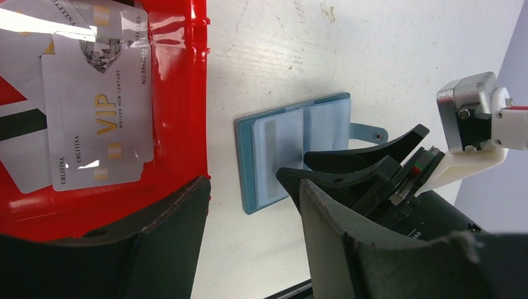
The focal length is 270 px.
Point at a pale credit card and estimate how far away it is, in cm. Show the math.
Location: (103, 65)
Endpoints: (101, 39), (110, 164)
Span in the image = √((110 − 101)² + (164 − 39)²) = 125 px
True span ≈ 8.3 cm
Depth = focal length × true span ÷ span in the image = 270 × 8.3 ÷ 125 = 17.9 cm
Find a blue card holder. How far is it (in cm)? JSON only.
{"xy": [305, 127], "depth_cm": 29.7}
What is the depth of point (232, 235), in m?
0.29
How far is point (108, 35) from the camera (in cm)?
17.1
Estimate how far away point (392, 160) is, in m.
0.18
